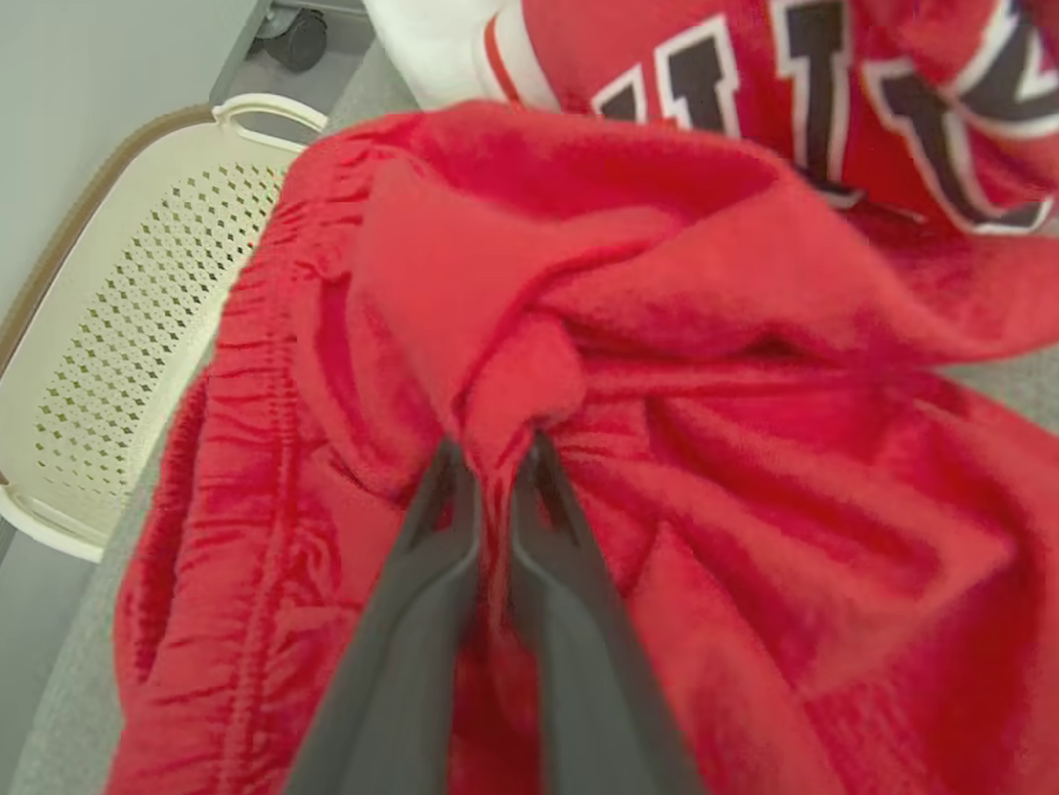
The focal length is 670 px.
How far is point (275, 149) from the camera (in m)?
0.52
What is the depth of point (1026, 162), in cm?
8.6
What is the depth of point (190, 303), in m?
0.54
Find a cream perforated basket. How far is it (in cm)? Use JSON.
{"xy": [109, 328], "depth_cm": 49.7}
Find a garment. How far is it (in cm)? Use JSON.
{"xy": [946, 66], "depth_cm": 7.6}
